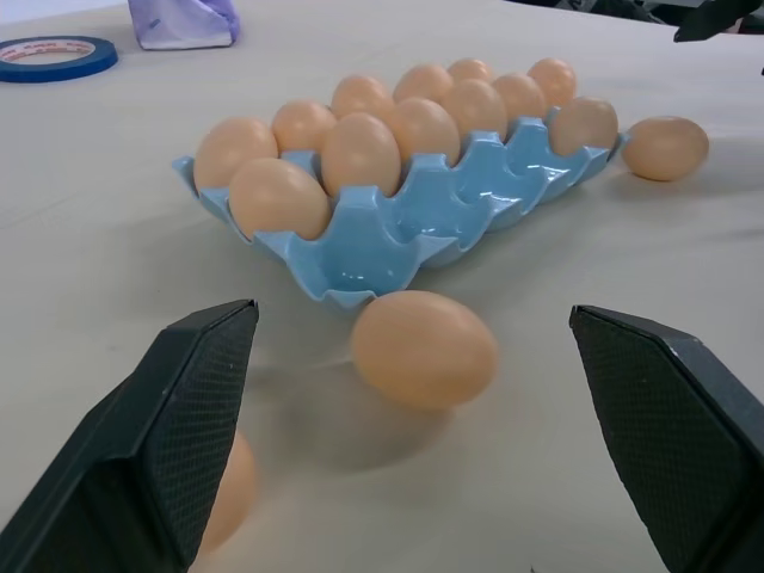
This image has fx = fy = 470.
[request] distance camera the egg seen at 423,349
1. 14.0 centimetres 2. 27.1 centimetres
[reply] 1.
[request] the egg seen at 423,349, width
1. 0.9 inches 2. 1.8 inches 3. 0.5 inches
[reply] 2.
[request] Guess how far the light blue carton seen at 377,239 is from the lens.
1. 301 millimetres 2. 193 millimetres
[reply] 2.
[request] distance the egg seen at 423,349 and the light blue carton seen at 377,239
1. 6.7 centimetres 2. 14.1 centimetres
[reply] 1.
